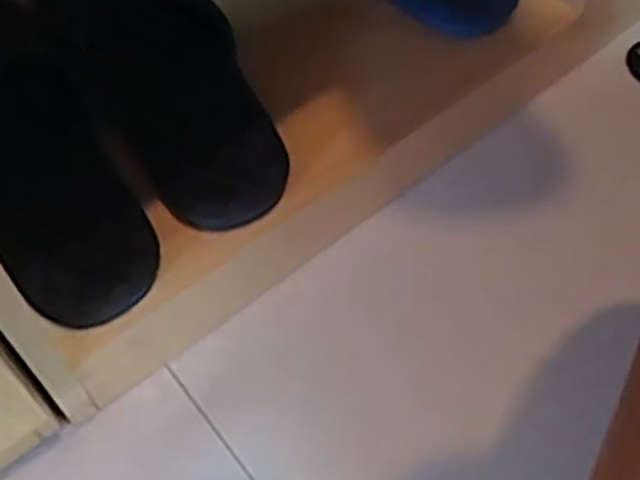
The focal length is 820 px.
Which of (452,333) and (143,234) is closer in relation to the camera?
(143,234)

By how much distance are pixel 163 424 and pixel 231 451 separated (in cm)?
5.0

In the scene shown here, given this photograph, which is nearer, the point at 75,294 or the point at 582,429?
the point at 75,294

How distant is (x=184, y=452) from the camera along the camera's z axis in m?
0.56

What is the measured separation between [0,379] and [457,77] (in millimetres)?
390

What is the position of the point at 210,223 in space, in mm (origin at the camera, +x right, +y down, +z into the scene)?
(-71, -11, 537)

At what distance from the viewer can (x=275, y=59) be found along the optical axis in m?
0.61

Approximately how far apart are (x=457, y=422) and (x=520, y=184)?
8.30 inches

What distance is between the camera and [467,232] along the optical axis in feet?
2.15

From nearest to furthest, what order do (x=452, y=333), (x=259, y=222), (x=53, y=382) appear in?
1. (x=53, y=382)
2. (x=259, y=222)
3. (x=452, y=333)

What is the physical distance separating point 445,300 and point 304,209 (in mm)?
133

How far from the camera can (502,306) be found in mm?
621

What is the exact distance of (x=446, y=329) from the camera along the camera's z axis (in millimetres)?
611

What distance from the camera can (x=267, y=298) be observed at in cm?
61.3

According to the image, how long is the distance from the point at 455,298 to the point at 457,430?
100 millimetres

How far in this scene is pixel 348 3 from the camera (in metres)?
0.64

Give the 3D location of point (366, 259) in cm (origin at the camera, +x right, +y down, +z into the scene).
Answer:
(3.5, 1.4, 63.2)

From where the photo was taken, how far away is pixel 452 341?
60.7cm

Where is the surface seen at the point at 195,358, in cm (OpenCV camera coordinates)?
(-8.7, 8.3, 58.5)

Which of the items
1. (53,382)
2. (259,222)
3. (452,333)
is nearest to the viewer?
(53,382)

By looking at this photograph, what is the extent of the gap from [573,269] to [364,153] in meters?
0.19

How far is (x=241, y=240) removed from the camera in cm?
54.9
